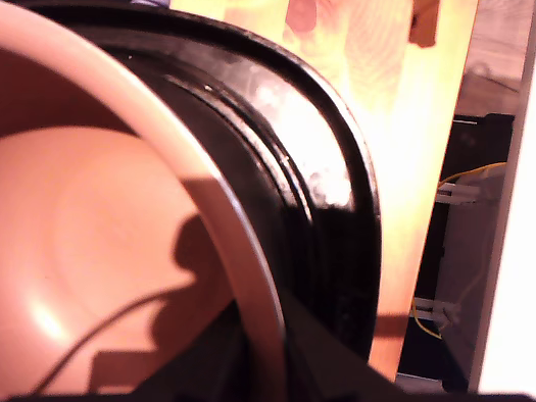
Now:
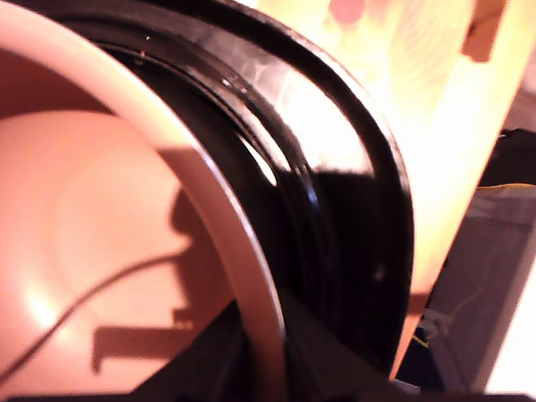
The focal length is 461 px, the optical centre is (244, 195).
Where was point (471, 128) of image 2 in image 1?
[430, 106]
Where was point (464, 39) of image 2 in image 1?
[409, 29]
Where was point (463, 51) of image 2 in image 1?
[410, 40]
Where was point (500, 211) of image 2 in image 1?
[485, 193]
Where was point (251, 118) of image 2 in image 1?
[227, 108]
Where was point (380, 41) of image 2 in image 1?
[336, 43]
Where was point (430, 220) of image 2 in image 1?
[409, 196]
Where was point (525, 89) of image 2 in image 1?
[489, 77]
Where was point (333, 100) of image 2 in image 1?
[292, 81]
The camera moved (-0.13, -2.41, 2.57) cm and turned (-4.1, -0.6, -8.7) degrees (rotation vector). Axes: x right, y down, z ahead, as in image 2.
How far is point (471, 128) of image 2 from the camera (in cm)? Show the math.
Same point in image 1: (430, 106)
Lens distortion: small
Corrected for the turn = (430, 106) rotated by (4.1, 0.6, 8.7) degrees = (452, 101)
Shift in y = 101 - 128 = -27 px
Pixels from centre = 101 - 195 = -94 px
Depth = (focal length · move down - pixels from centre · move ahead) / shift = (461 · (-2.41) - (-94) · 2.57) / (-27) = (-1111.01 - (-241.58)) / (-27) = -869.43 / (-27) = 32.2 cm
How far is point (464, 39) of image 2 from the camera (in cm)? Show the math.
Same point in image 1: (409, 29)
Lens distortion: small
Corrected for the turn = (409, 29) rotated by (4.1, 0.6, 8.7) degrees = (446, 19)
Shift in y = 19 - 39 = -20 px
Pixels from centre = 19 - 195 = -176 px
Depth = (focal length · move down - pixels from centre · move ahead) / shift = (461 · (-2.41) - (-176) · 2.57) / (-20) = (-1111.01 - (-452.32)) / (-20) = -658.69 / (-20) = 32.9 cm
